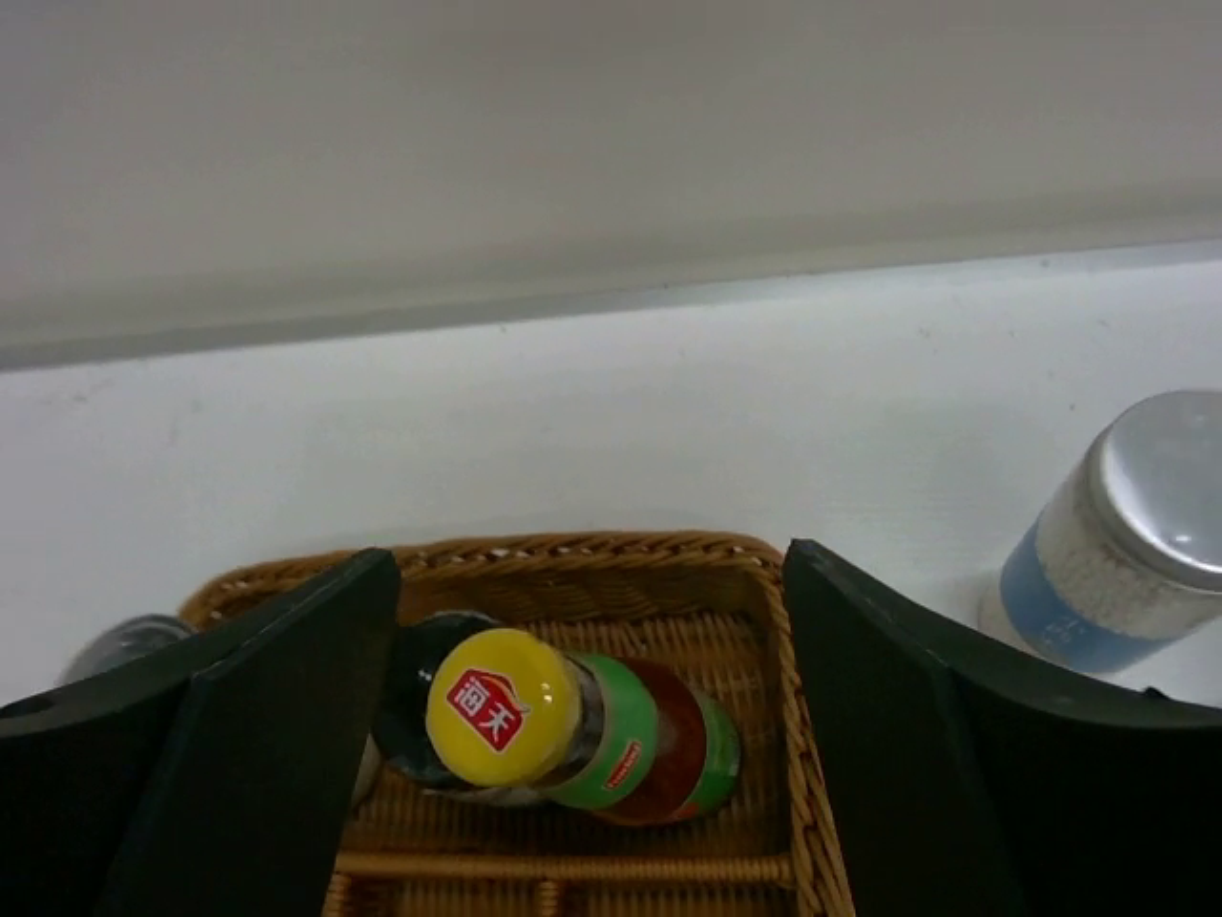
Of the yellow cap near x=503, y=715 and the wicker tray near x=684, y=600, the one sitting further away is the wicker tray.
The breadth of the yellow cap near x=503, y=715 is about 4 centimeters.
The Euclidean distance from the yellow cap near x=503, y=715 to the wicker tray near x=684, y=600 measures 18 centimeters.
